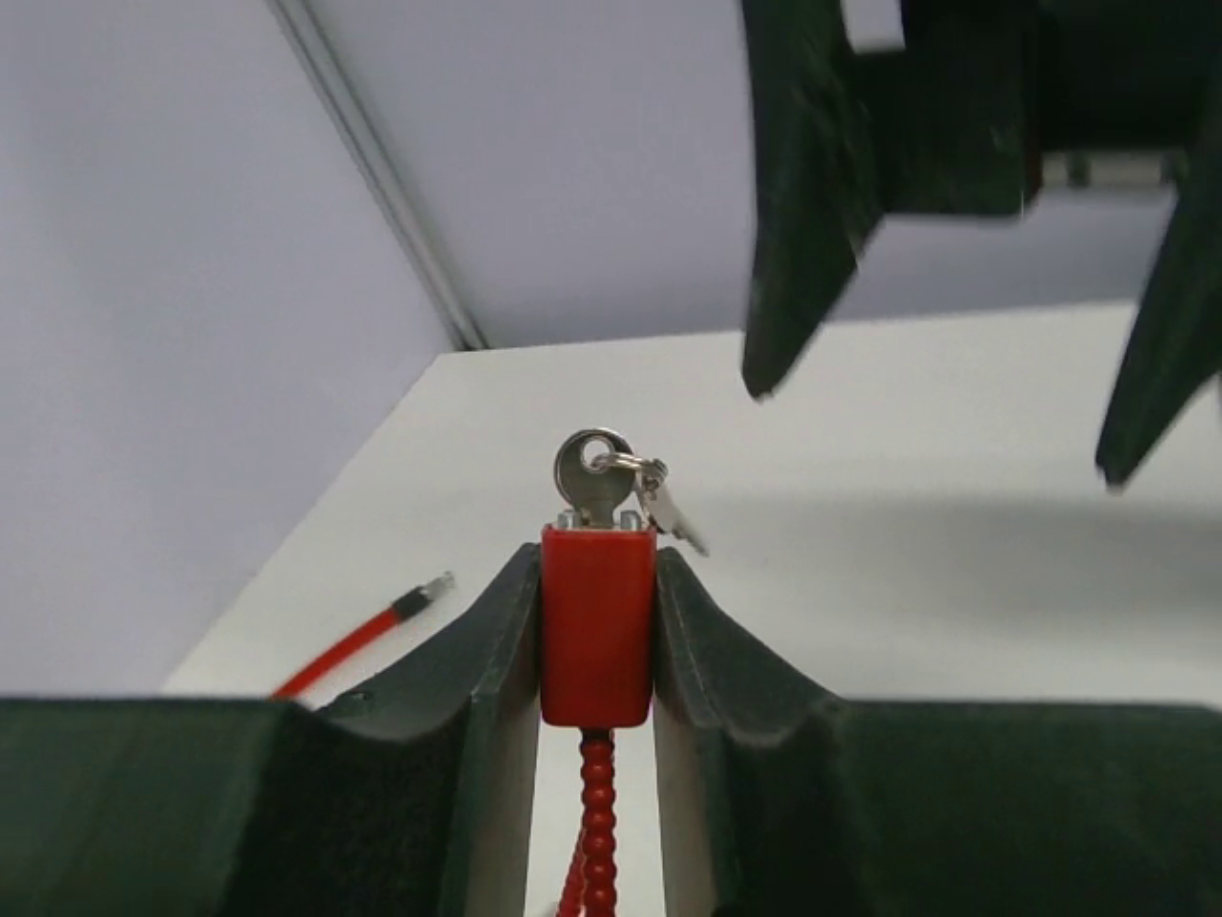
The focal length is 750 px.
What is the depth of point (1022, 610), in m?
0.39
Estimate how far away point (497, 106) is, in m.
0.67
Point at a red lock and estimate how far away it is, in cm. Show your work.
Pixel: (596, 663)
Edge pixels: (596, 729), (599, 530)
Span in the image = √((599 - 596)² + (729 - 530)²) = 199 px
Real span ≈ 3.0 cm
Depth = focal length × real span / span in the image = 750 × 3.0 / 199 = 11.3 cm
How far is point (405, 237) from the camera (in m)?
0.79
